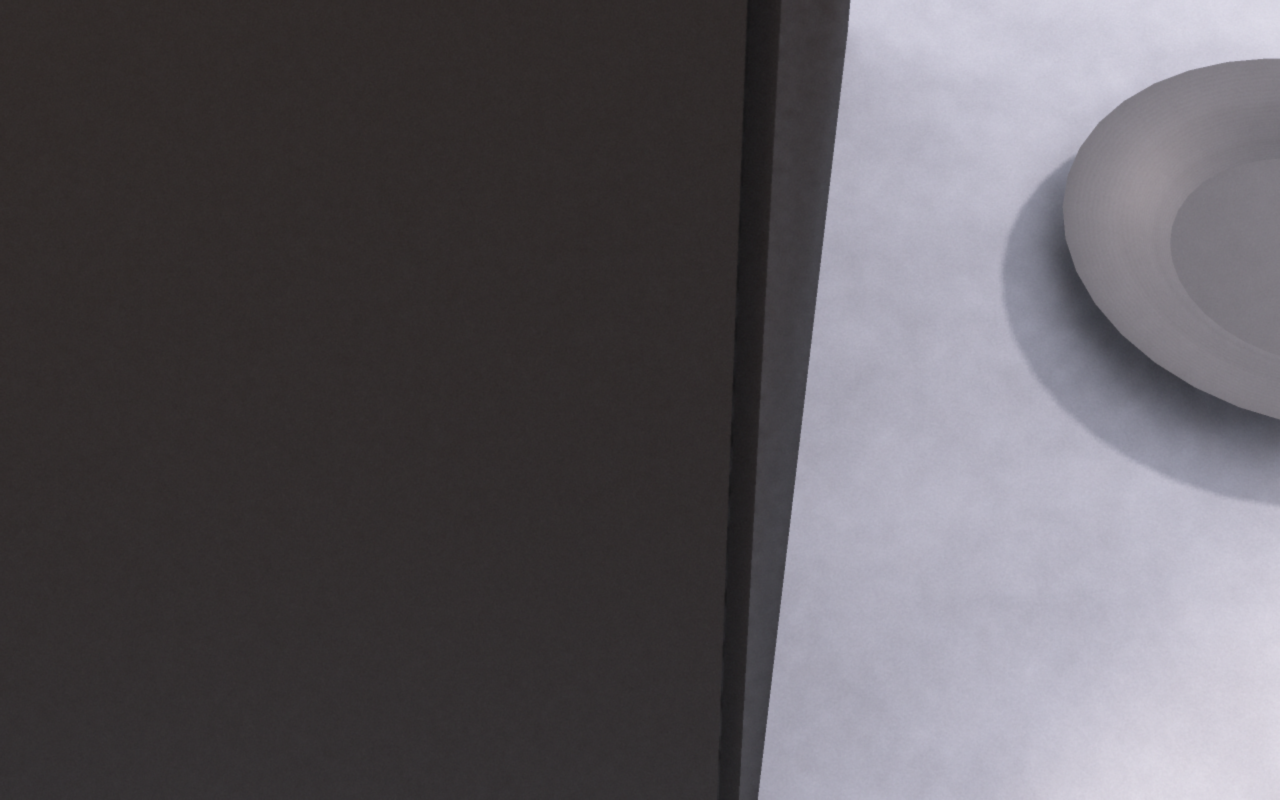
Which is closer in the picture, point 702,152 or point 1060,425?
point 702,152

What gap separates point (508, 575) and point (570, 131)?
94 mm

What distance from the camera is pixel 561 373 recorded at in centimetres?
30.1

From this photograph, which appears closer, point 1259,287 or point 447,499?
point 447,499

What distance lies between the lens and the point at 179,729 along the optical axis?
38.9 centimetres

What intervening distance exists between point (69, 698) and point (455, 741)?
67 mm

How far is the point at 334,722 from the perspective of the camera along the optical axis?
0.380 metres

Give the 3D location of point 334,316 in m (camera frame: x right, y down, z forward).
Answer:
(-0.040, -0.011, 0.299)

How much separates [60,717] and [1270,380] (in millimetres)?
343

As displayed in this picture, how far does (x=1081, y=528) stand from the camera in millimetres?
582

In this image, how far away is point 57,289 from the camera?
302 mm

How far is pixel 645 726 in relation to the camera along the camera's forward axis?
367 millimetres

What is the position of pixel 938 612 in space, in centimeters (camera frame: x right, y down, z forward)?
(7.5, 5.3, 56.5)

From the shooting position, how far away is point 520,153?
27.1cm

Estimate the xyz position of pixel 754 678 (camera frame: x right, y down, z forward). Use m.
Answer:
(0.021, 0.050, 0.408)

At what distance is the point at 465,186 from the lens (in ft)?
0.907

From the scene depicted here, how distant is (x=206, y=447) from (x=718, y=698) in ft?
0.299

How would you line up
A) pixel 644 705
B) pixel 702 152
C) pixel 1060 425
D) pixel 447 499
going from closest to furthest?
pixel 702 152
pixel 447 499
pixel 644 705
pixel 1060 425

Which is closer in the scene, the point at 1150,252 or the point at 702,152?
the point at 702,152

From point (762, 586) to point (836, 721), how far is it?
154 mm

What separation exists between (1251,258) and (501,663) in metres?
0.349

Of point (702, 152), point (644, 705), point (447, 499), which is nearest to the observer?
point (702, 152)

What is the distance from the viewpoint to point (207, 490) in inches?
13.12
